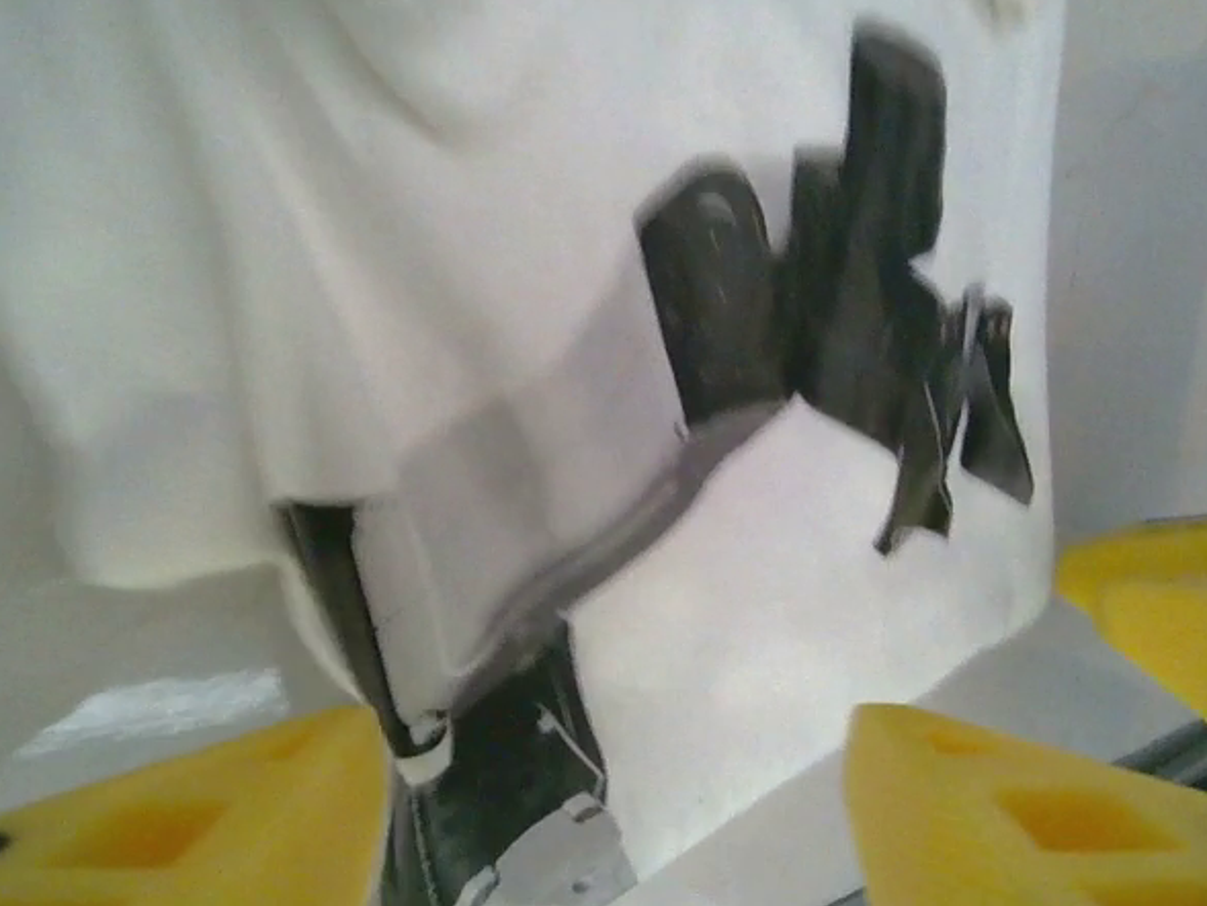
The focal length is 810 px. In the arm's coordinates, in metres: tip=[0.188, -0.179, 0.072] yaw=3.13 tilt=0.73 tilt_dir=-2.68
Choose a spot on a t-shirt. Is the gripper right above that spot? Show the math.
T-shirt: at (585, 302)
Where the gripper would land: (407, 613)
Offset right in the picture ≈ 0.035 m
Offset up in the picture ≈ 0.052 m
Picture right, in the arm's axes = (cos(yaw), sin(yaw)) = (cos(3.13), sin(3.13)) = (-1.000, 0.012)
Picture up, in the arm's axes = (-sin(yaw), cos(yaw)) = (-0.012, -1.000)
Move = offset right * picture right + offset up * picture up = 0.035 * (-1.000, 0.012) + 0.052 * (-0.012, -1.000) = (-0.036, -0.052) m
Target = tip + move = (0.188, -0.179) + (-0.036, -0.052) = (0.152, -0.231) m
Distance to move = sqrt((-0.036)^2 + (-0.052)^2) = 0.063 m
Lined up (within 0.02 m)? 0.063 >= 0.02, so no
